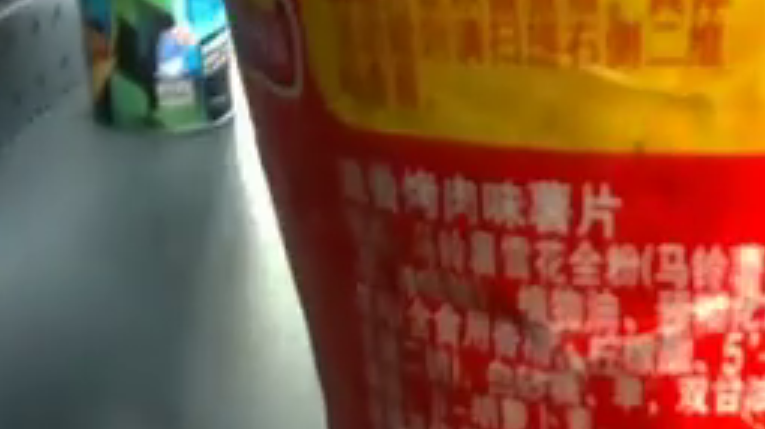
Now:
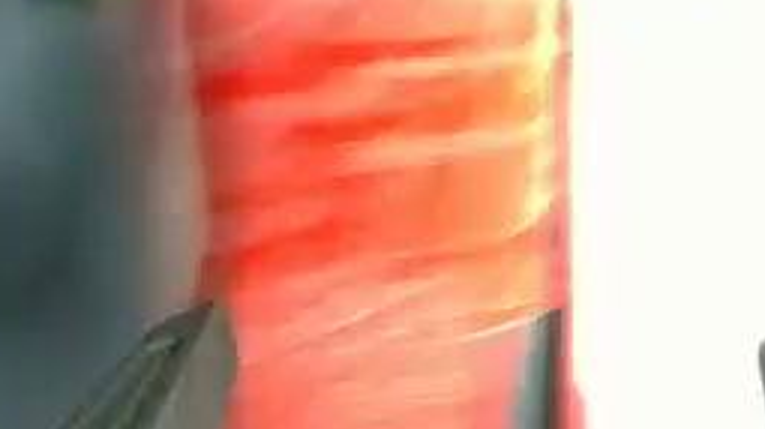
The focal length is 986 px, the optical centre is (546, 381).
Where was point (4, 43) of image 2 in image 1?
[74, 181]
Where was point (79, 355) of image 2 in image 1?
out of view
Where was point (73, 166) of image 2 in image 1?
[160, 318]
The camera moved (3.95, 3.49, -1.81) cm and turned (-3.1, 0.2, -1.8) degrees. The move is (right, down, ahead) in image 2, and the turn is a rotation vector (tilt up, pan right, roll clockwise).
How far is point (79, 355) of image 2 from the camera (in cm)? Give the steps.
Same point in image 1: out of view, so can't triangulate
Estimated depth ≈ 29.0 cm
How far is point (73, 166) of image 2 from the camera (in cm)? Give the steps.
Same point in image 1: (160, 318)
Lens distortion: small
Without the rotation = (160, 318) rotated by (3.1, -0.2, 1.8) degrees = (157, 252)
Disparity in y = 252 - 166 = 86 px
Pixels from centre = 252 - 381 = -129 px
Depth = (focal length × move down - pixels from centre × move ahead) / disparity = (986 × 3.49 - (-129) × (-1.81)) / 86 = (3441.14 - 233.49) / 86 = 3207.65 / 86 = 37.3 cm
